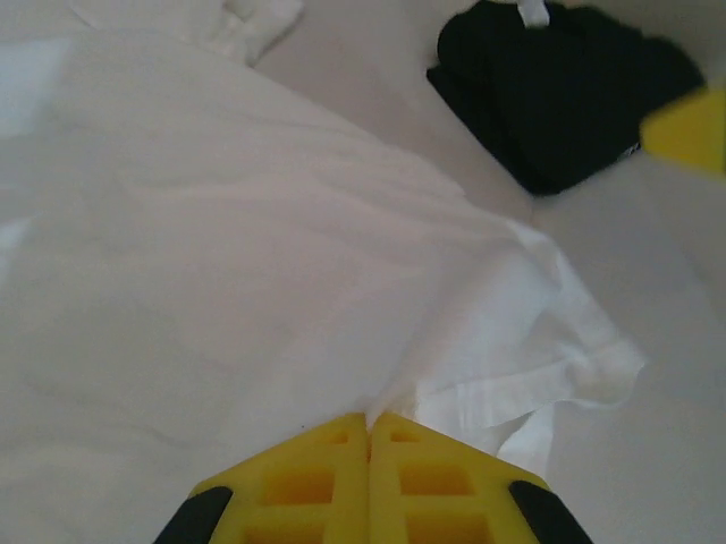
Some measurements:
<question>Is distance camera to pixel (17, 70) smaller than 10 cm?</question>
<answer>no</answer>
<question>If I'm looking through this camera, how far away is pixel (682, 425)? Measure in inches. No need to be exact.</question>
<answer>12 in</answer>
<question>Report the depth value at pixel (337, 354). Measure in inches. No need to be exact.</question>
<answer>10 in</answer>
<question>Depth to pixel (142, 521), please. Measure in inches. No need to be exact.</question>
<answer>8 in</answer>
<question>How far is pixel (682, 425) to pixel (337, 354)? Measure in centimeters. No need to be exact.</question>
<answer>25 cm</answer>
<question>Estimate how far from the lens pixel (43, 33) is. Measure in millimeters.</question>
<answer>289 mm</answer>
